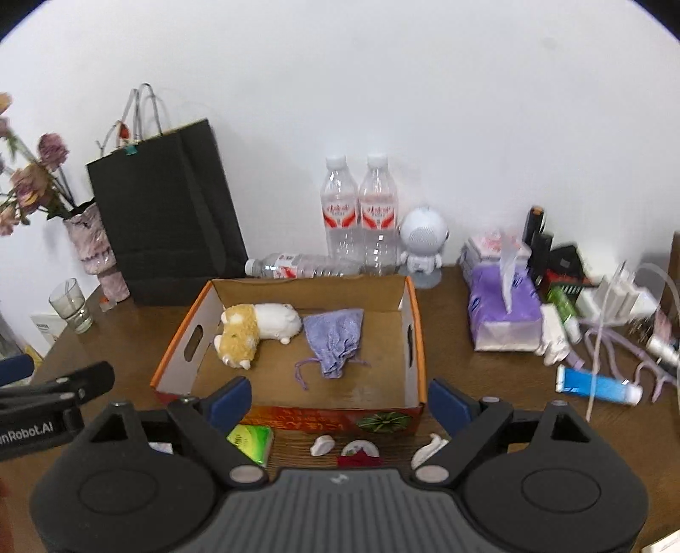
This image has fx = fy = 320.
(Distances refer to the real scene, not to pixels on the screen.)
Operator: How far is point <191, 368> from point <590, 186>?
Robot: 78 centimeters
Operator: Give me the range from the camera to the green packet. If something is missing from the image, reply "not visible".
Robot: Estimated at 34 centimeters.
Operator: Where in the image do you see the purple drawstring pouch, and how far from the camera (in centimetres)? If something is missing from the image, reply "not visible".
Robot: <336, 336>, 42 centimeters
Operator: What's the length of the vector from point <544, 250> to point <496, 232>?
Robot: That's roughly 10 centimeters.
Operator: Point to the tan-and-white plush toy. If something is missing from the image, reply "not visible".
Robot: <251, 326>
